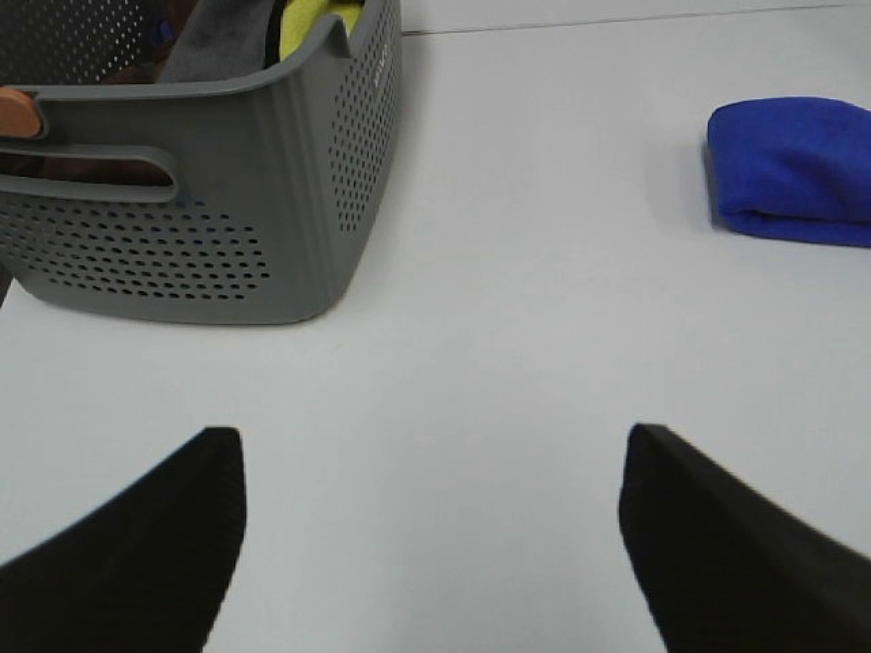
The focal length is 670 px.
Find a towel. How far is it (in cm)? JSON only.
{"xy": [796, 166], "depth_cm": 46.3}
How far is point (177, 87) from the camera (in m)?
0.310
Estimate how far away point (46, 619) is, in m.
0.064
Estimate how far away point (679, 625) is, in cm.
10.0
